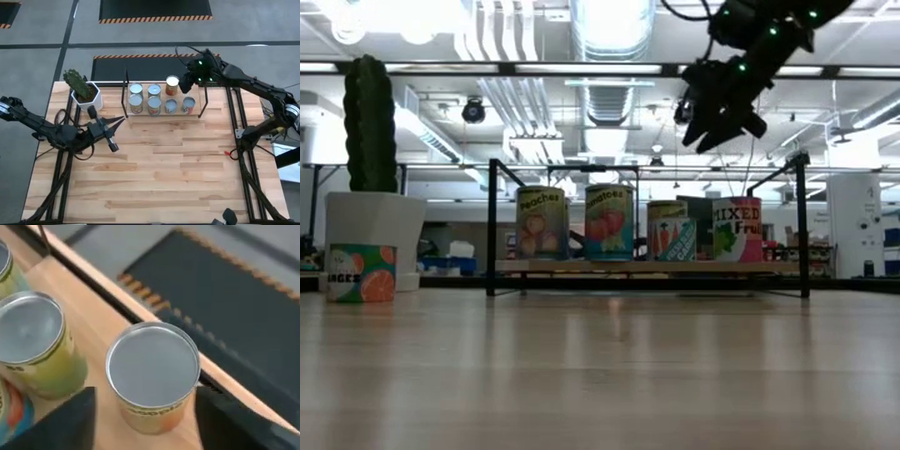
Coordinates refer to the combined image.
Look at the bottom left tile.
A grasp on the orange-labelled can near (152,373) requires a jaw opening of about 6 cm.
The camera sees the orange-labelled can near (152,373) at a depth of 20 cm.
